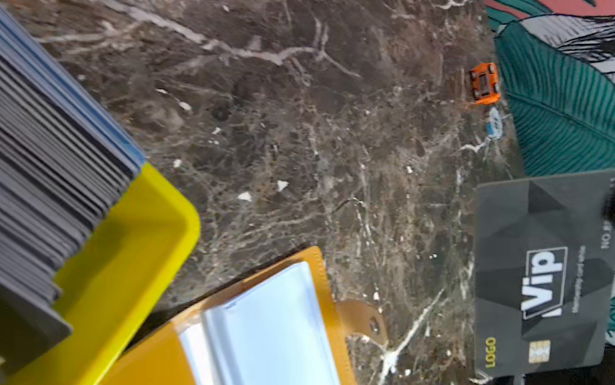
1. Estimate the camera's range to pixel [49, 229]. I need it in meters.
about 0.144 m
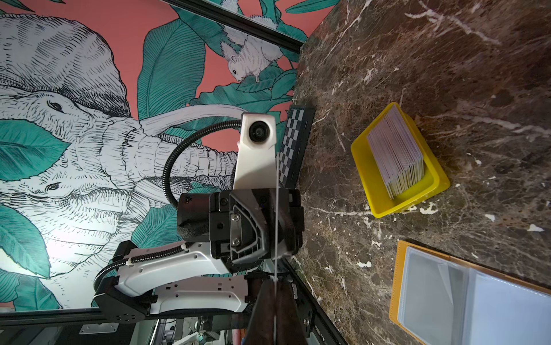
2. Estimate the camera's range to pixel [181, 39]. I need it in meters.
about 0.659 m
